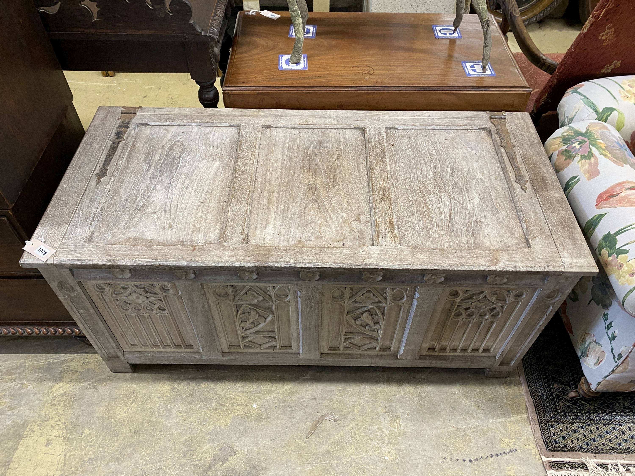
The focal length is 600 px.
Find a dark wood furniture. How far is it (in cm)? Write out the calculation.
Location: (370, 65)
Edges: (230, 62), (517, 70)
Size in pixels = √((517 − 230)² + (70 − 62)²) = 287 px
Real size ≈ 86.4 cm
Depth = focal length × real size ÷ size in pixels = 600 × 86.4 ÷ 287 = 180.6 cm
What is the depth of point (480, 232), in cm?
141.3
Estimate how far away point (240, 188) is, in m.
1.489
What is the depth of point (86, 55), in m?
1.747
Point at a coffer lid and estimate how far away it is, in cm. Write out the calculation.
Location: (314, 191)
Edges: (56, 191), (563, 196)
Size in pixels = √((563 − 56)² + (196 − 191)²) = 507 px
Real size ≈ 124.2 cm
Depth = focal length × real size ÷ size in pixels = 600 × 124.2 ÷ 507 = 147.0 cm
